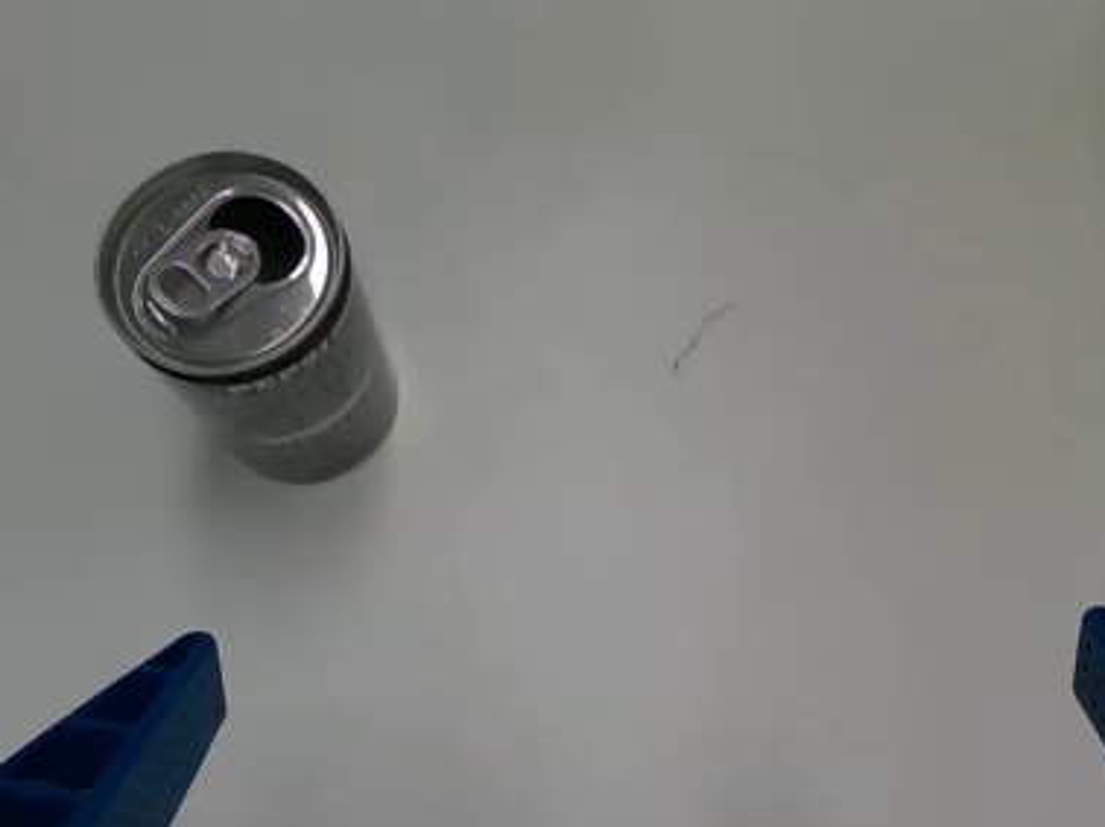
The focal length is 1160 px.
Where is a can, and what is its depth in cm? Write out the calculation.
Position in the image: (247, 293)
Endpoints: (179, 393), (343, 235)
Size in the image = √((343 - 179)² + (393 - 235)²) = 228 px
Actual size ≈ 4.8 cm
Depth = focal length · actual size / size in the image = 1160 · 4.8 / 228 = 24.4 cm
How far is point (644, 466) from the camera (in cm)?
33.4
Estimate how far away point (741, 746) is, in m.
0.310
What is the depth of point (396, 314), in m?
0.342
